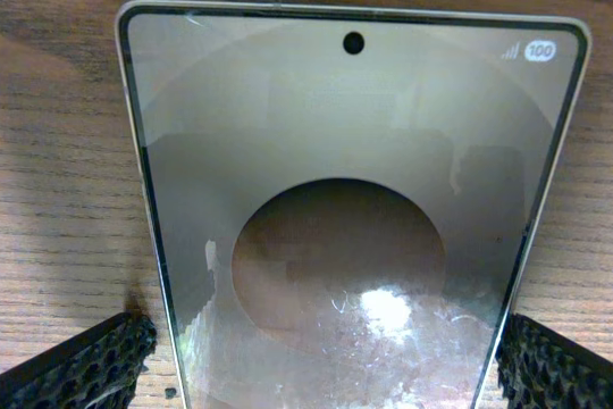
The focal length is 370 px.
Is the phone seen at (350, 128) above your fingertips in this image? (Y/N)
Y

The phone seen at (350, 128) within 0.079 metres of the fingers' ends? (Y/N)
Y

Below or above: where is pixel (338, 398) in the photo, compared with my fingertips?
below

